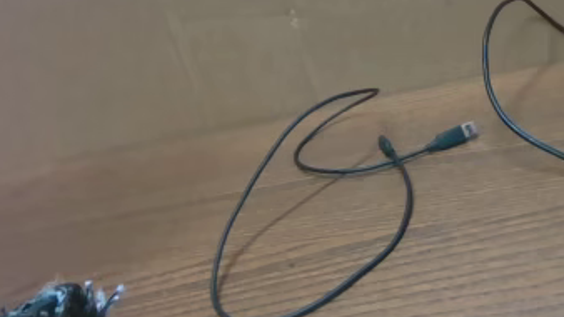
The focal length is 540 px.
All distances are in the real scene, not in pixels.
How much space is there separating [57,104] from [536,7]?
1.975 ft

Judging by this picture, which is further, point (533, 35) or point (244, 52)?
point (244, 52)

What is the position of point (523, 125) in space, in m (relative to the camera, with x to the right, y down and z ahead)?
(0.221, -0.029, 0.470)

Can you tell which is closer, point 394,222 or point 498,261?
point 498,261

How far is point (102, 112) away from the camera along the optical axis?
2.426 ft

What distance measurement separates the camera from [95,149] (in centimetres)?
77.2

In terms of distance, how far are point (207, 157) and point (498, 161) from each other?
0.336 meters

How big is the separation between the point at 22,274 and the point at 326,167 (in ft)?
0.973

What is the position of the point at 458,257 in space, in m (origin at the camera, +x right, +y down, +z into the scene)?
(0.120, 0.068, 0.360)

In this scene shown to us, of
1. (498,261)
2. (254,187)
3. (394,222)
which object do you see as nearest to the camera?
(498,261)

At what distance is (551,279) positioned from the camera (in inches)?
12.40

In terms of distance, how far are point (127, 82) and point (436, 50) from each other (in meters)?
0.382

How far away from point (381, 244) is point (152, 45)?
0.406m

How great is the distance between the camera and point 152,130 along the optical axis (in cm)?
73.5

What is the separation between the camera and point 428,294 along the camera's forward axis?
0.343 metres

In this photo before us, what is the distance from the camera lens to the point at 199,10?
25.07 inches

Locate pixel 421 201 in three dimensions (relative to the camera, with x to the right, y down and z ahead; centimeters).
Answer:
(11.3, 3.4, 43.0)

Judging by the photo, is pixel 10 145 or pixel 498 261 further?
pixel 10 145

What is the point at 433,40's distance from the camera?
583 millimetres

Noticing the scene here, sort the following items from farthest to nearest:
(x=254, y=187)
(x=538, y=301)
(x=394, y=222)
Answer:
1. (x=254, y=187)
2. (x=394, y=222)
3. (x=538, y=301)

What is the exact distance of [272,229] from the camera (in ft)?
1.545

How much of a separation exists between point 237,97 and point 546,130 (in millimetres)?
371

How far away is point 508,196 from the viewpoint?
39.5 cm
